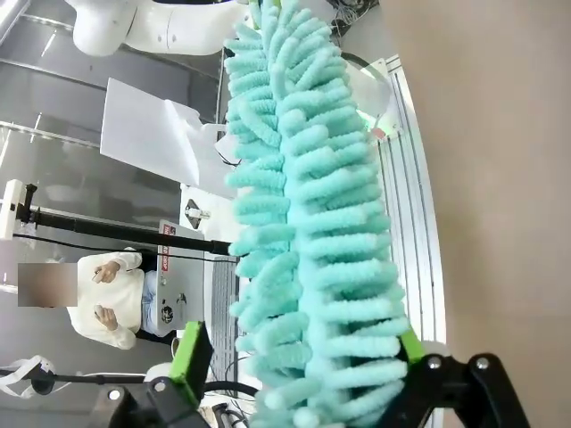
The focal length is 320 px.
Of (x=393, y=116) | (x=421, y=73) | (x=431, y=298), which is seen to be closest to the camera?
(x=421, y=73)

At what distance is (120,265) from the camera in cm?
148.5

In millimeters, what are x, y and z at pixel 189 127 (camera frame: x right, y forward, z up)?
(-277, 868, 267)

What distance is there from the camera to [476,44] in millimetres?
442

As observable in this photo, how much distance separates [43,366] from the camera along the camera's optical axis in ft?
2.708

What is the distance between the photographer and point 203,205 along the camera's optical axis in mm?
1165

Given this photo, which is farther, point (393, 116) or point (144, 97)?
point (144, 97)

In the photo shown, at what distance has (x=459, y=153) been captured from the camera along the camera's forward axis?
1.506 feet

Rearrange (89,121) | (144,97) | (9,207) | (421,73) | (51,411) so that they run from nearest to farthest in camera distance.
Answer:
1. (9,207)
2. (421,73)
3. (144,97)
4. (51,411)
5. (89,121)

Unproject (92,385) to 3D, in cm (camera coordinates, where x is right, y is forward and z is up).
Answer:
(-143.3, 184.8, -122.3)

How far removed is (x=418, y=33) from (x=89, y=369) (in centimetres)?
258.2

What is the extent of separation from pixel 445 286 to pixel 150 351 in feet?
7.479

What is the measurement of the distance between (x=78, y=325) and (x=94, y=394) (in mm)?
949

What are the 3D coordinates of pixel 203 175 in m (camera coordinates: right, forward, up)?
(-0.201, 0.762, 0.110)

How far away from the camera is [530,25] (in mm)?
356

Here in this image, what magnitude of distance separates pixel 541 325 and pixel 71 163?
2.880 meters

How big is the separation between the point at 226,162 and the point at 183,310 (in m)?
0.493

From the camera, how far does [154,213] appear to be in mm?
2608

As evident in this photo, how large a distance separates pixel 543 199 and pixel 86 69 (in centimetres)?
323.5

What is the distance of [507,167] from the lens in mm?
395

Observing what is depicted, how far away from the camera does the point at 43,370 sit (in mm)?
813

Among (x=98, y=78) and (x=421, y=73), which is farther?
(x=98, y=78)

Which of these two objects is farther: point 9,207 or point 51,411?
point 51,411
